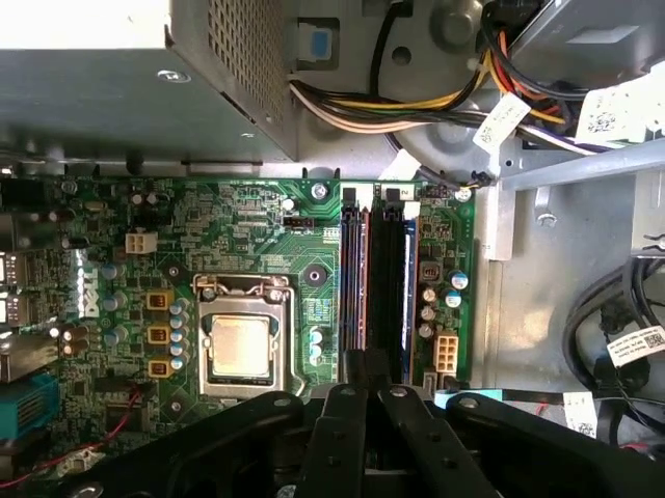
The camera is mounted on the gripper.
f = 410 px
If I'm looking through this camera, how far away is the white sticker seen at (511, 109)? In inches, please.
It's about 6.9 in away.
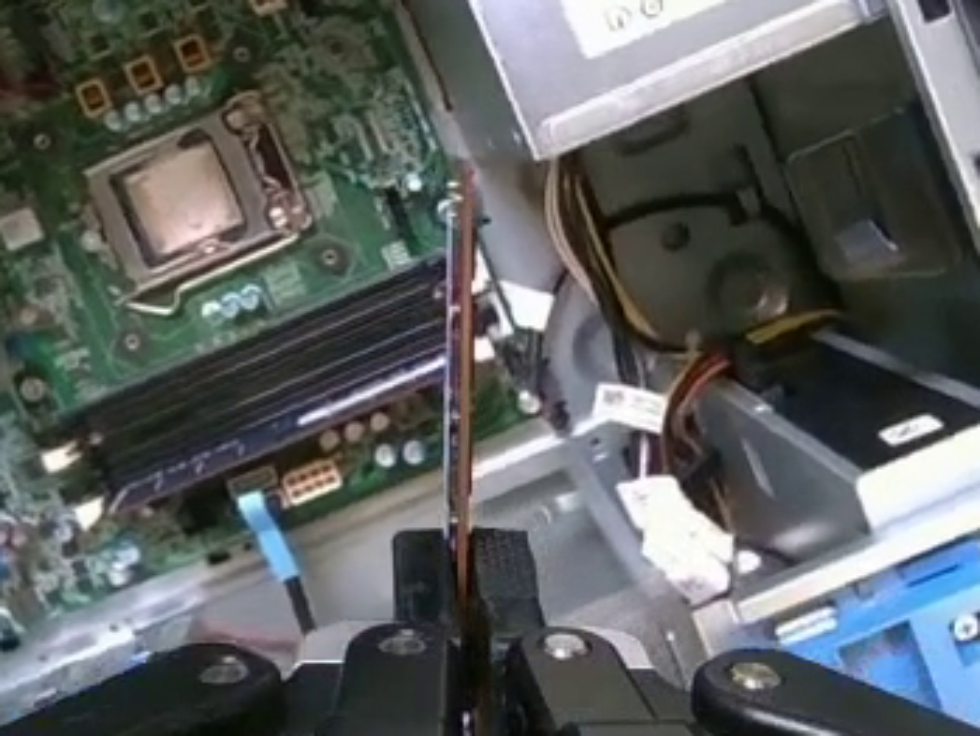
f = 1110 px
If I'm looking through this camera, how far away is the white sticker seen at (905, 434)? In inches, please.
It's about 10.1 in away.
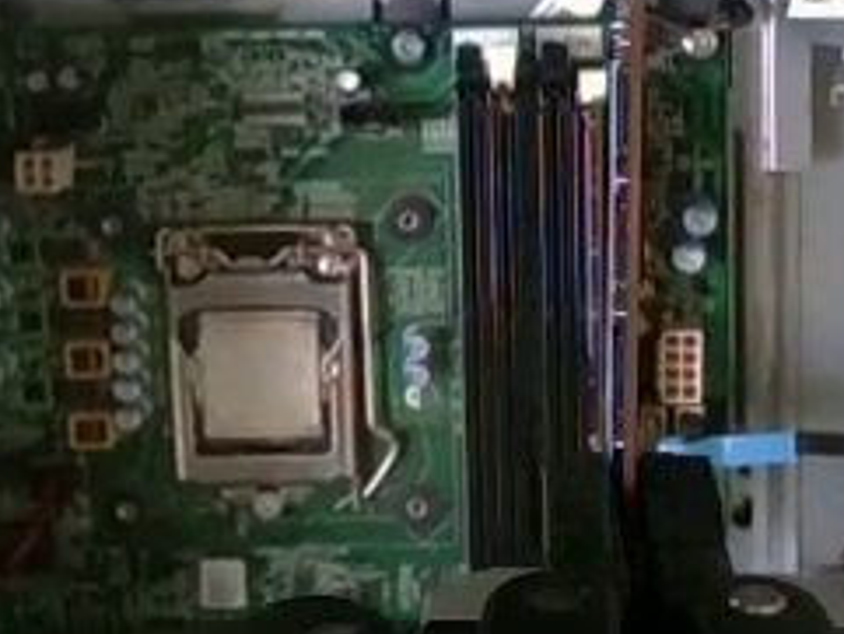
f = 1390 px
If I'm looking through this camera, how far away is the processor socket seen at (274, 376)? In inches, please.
It's about 13.7 in away.
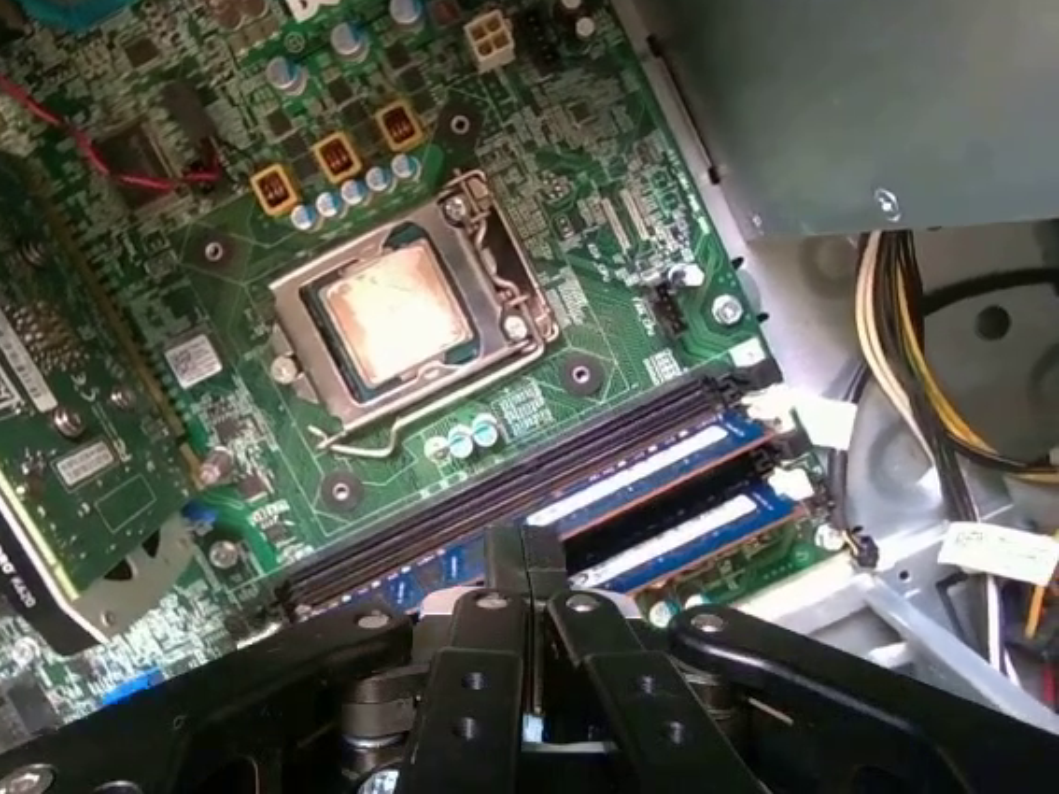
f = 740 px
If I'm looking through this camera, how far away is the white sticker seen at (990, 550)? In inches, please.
It's about 7.3 in away.
